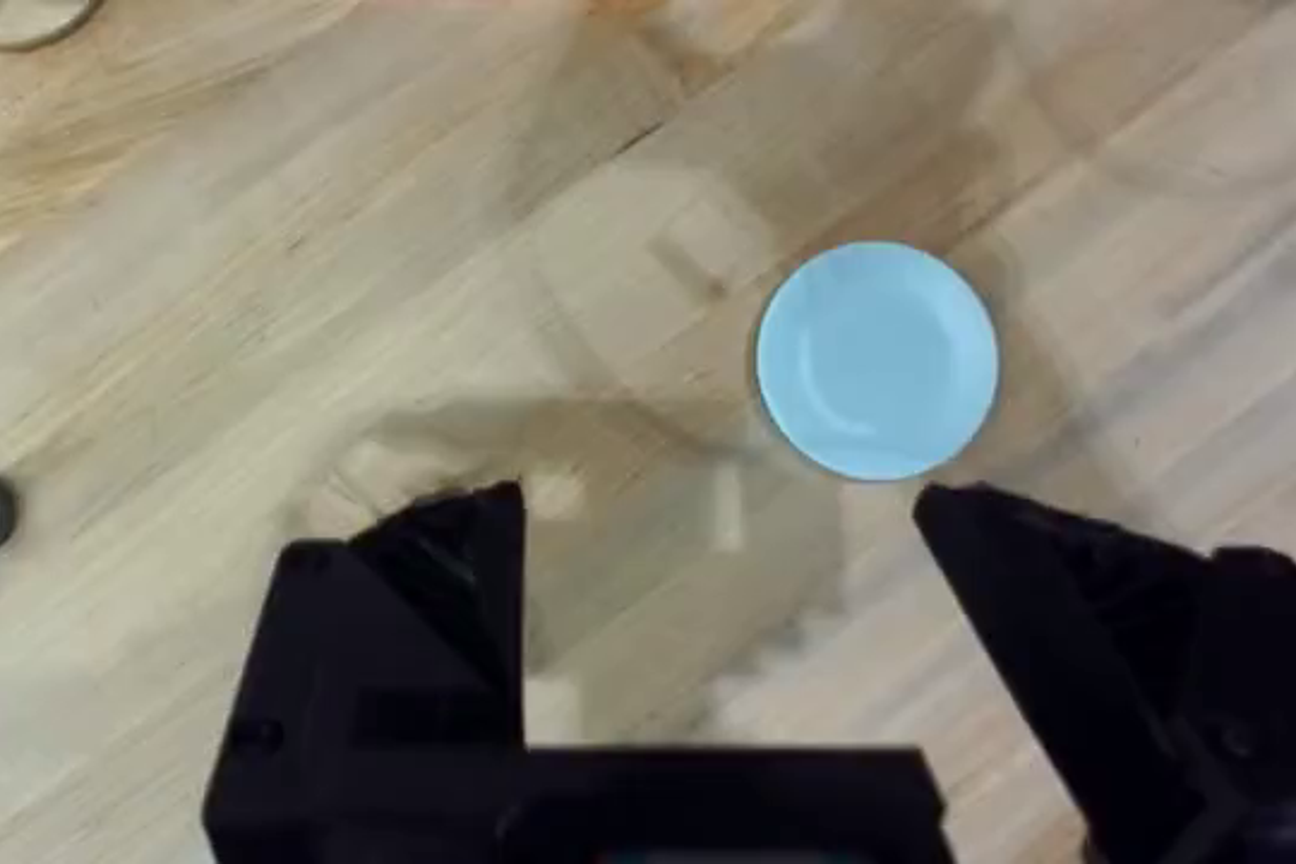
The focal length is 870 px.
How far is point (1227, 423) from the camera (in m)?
0.42
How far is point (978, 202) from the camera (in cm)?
43.1
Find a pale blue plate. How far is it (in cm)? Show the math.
Pixel: (874, 349)
Edge pixels: (757, 361), (997, 361)
Size in the image = 997 - 757 = 240 px
Physical size: about 11.4 cm
Distance = focal length * physical size / size in the image = 870 * 11.4 / 240 = 41.3 cm
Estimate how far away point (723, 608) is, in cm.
41.7
